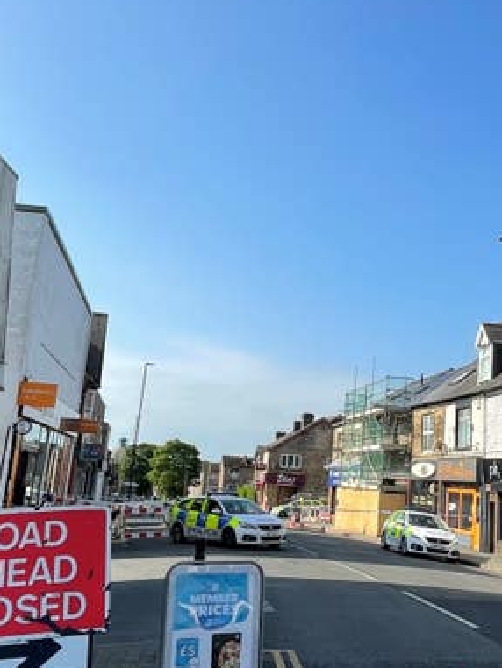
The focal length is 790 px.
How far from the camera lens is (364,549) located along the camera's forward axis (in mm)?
31029

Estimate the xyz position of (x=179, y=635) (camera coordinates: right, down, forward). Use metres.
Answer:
(-0.55, 2.50, 6.81)

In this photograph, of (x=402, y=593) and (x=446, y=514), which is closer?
(x=402, y=593)

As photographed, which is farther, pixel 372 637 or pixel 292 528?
pixel 292 528

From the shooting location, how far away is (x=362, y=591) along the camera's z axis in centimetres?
1602

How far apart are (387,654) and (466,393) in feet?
87.2

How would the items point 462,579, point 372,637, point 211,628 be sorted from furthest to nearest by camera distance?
point 462,579 → point 372,637 → point 211,628

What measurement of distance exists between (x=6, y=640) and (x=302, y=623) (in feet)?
24.3

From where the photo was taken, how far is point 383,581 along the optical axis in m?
18.3

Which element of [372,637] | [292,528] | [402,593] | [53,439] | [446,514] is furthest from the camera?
[292,528]

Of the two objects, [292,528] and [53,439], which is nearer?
[53,439]

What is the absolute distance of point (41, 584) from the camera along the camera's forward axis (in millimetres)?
5696

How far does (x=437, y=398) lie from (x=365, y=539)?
8.83 meters

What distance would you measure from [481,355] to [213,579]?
1202 inches

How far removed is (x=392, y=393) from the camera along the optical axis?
51.6 meters

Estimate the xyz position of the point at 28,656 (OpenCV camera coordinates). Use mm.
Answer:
(-1408, 2098, 5489)

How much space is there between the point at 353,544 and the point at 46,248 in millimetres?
19726

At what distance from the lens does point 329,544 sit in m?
32.7

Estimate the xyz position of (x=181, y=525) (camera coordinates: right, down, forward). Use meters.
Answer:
(-2.23, 6.50, 27.78)

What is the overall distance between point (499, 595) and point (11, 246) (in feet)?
45.6

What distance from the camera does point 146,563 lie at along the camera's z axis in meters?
21.1

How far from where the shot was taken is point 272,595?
15115mm

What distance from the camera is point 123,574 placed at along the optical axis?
1890 centimetres
